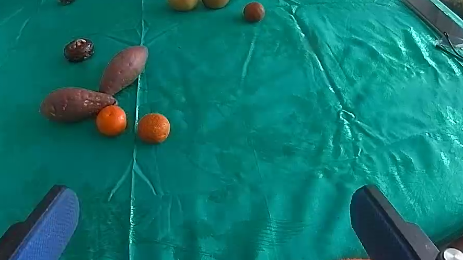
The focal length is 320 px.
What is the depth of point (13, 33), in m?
0.50
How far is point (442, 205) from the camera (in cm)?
25.0
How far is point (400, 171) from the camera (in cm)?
28.4
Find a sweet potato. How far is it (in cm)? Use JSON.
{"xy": [70, 104], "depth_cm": 32.8}
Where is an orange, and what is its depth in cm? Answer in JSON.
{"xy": [154, 128], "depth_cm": 31.6}
